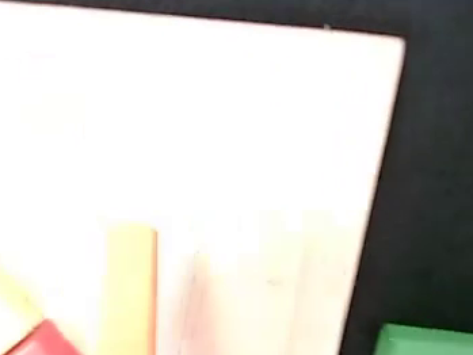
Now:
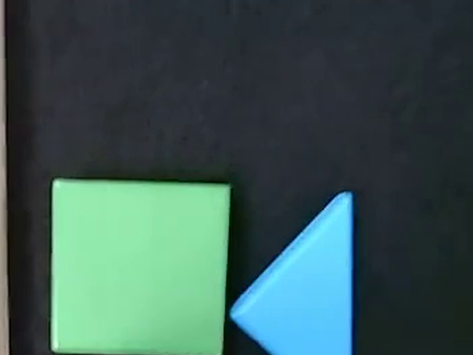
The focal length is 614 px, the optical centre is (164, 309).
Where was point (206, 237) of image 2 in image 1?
out of view
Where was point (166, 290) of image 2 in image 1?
out of view
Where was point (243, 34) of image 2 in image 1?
out of view
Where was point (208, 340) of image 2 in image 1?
out of view
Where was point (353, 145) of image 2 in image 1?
out of view
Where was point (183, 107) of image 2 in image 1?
out of view
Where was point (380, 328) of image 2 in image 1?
out of view
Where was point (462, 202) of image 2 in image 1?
out of view
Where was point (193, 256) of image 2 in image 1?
out of view
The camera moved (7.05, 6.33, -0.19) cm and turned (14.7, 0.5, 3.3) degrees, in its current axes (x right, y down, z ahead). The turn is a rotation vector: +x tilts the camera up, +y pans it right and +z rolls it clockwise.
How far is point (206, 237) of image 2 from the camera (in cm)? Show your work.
Same point in image 1: out of view, so can't triangulate
Depth ≈ 12.7 cm
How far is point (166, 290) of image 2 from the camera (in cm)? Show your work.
Same point in image 1: out of view, so can't triangulate
Depth ≈ 12.9 cm
